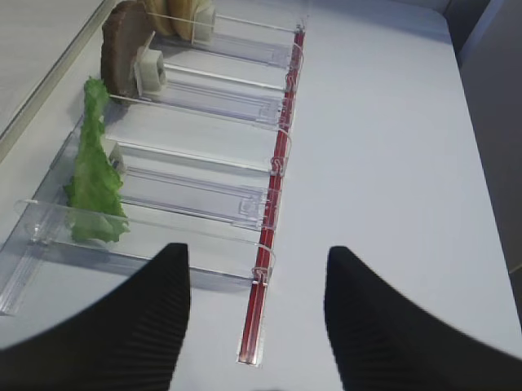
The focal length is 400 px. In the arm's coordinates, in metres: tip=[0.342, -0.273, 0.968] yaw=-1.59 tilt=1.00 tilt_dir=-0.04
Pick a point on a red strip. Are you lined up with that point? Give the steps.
Red strip: pixel (256, 301)
Spot straight below the gripper: (251, 374)
Error right in the image ≈ 0.002 m
Error up in the image ≈ 0.048 m
Image right, in the arm's axes = (cos(yaw), sin(yaw)) = (cos(-1.59), sin(-1.59)) = (-0.019, -1.000)
Image up, in the arm's axes = (-sin(yaw), cos(yaw)) = (1.000, -0.019)
Move = error right * image right + error up * image up = 0.002 * (-0.019, -1.000) + 0.048 * (1.000, -0.019) = (0.048, -0.003) m
New position = tip + move = (0.342, -0.273) + (0.048, -0.003) = (0.390, -0.276) m
Distance to move = sqrt(0.048^2 + (-0.003)^2) = 0.048 m
Lined up (within 0.02 m)? 0.048 >= 0.02, so no
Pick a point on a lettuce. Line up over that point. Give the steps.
Lettuce: pixel (95, 185)
Spot straight below the gripper: (251, 374)
Error right in the image ≈ -0.104 m
Error up in the image ≈ 0.098 m
Image right, in the arm's axes = (cos(yaw), sin(yaw)) = (cos(-1.59), sin(-1.59)) = (-0.019, -1.000)
Image up, in the arm's axes = (-sin(yaw), cos(yaw)) = (1.000, -0.019)
Move = error right * image right + error up * image up = -0.104 * (-0.019, -1.000) + 0.098 * (1.000, -0.019) = (0.100, 0.102) m
New position = tip + move = (0.342, -0.273) + (0.100, 0.102) = (0.442, -0.171) m
Distance to move = sqrt(0.100^2 + 0.102^2) = 0.143 m
Lined up to begin with (within 0.02 m)? 0.143 >= 0.02, so no
